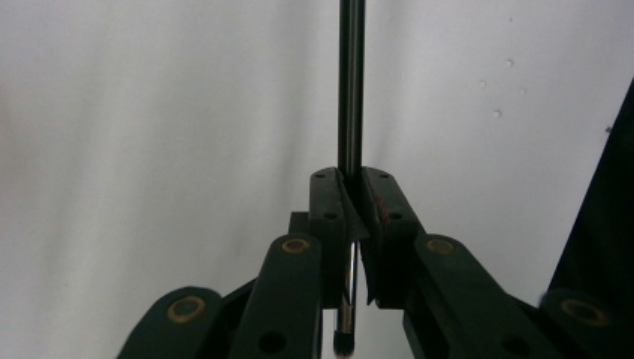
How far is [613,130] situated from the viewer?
15.0 centimetres

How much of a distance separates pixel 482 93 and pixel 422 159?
0.129 feet

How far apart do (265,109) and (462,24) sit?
9.4cm

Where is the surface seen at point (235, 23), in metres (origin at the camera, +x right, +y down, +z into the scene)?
(-0.035, -0.067, 0.138)

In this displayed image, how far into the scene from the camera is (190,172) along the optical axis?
14.7 centimetres

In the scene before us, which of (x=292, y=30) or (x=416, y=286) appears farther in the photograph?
(x=292, y=30)

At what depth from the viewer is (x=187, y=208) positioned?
0.490ft

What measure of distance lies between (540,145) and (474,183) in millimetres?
35

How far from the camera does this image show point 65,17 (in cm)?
13.4

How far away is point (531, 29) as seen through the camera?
142 mm

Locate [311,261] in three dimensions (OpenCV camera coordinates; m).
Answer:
(-0.001, 0.017, 0.067)

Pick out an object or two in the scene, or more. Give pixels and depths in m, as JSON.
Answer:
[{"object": "thin dark metal rod", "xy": [352, 83], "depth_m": 0.089}]

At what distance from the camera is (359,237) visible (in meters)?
0.085

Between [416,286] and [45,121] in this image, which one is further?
[45,121]

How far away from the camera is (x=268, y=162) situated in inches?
5.81

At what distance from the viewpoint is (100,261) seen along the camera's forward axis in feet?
0.497

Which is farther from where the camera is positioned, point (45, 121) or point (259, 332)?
point (45, 121)

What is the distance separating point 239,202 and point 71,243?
0.081 metres
